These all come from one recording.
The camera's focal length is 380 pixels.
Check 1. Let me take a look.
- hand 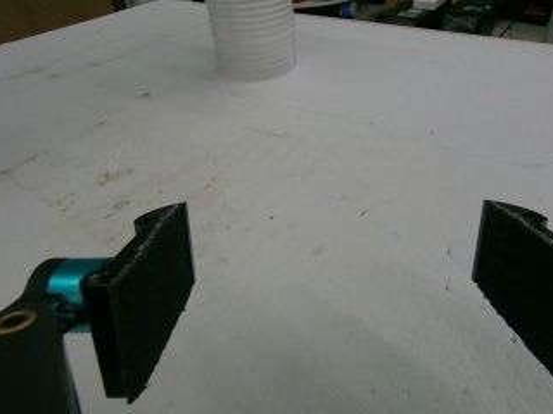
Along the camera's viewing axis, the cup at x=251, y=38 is 29.2 cm out.
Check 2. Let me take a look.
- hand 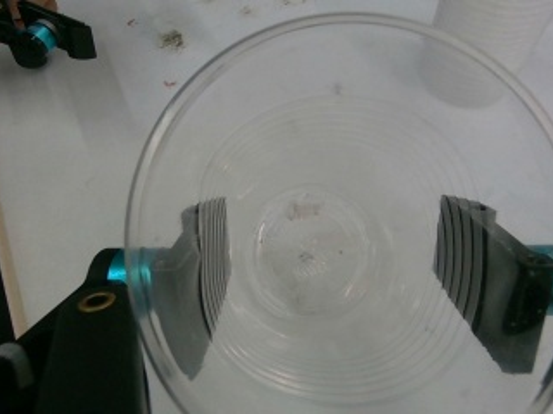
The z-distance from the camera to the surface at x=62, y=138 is 29.6 cm.
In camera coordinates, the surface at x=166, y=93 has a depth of 30.8 cm.
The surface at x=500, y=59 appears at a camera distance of 23.6 cm.
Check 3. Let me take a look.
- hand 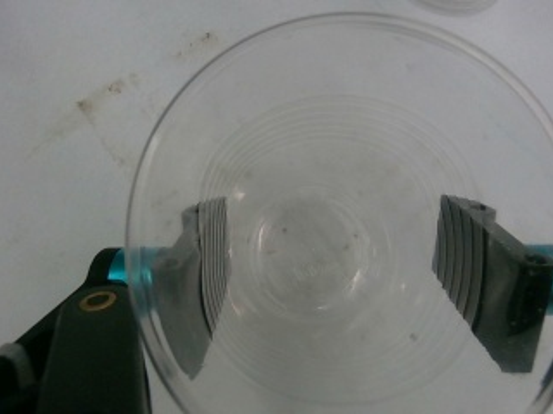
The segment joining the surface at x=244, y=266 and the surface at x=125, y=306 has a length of 8.8 cm.
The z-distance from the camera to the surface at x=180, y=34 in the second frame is 34.4 cm.
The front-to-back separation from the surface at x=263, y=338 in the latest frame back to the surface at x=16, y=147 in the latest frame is 3.5 cm.
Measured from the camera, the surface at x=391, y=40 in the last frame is 19.2 cm away.
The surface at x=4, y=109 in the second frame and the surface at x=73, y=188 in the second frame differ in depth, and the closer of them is the surface at x=73, y=188 in the second frame.
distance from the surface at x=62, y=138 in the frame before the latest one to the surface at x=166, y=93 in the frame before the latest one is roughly 8.6 cm
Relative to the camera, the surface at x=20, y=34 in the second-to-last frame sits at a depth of 24.2 cm.
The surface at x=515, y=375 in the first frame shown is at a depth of 11.5 cm.
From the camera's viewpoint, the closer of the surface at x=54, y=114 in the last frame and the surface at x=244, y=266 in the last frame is the surface at x=244, y=266 in the last frame.
